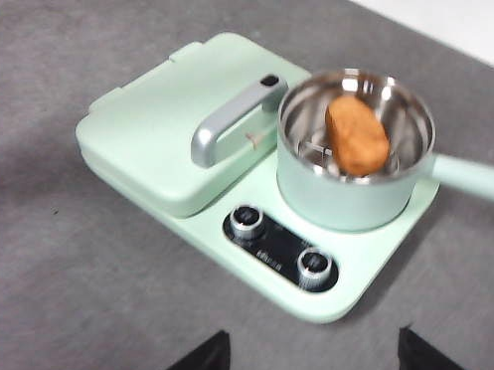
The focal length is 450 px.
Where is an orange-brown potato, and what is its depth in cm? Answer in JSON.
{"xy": [357, 135], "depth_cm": 43.5}
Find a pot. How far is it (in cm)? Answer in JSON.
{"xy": [353, 184], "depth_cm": 40.4}
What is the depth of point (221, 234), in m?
0.455
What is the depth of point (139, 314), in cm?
46.0
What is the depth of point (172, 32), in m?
0.717
